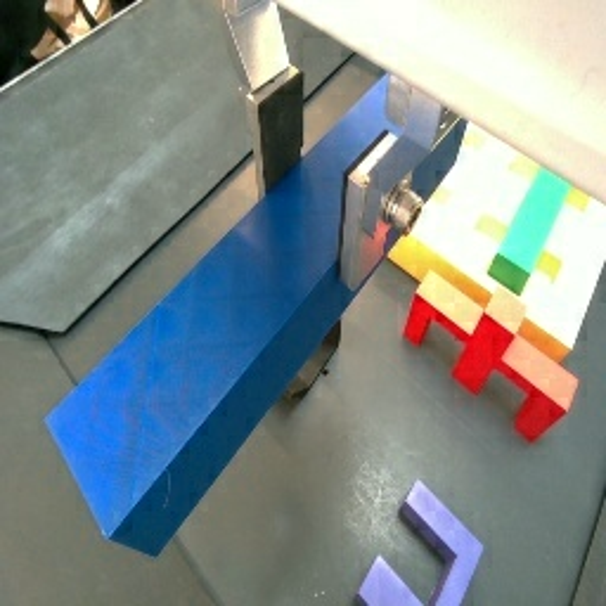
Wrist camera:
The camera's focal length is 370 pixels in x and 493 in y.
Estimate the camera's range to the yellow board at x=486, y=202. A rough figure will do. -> 451 mm
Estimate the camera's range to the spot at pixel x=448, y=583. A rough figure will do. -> 305 mm
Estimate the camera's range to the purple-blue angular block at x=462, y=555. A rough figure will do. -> 313 mm
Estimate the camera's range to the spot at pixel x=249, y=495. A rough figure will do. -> 369 mm
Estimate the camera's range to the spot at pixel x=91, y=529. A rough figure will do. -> 361 mm
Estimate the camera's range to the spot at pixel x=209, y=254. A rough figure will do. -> 132 mm
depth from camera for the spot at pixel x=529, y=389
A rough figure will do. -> 342 mm
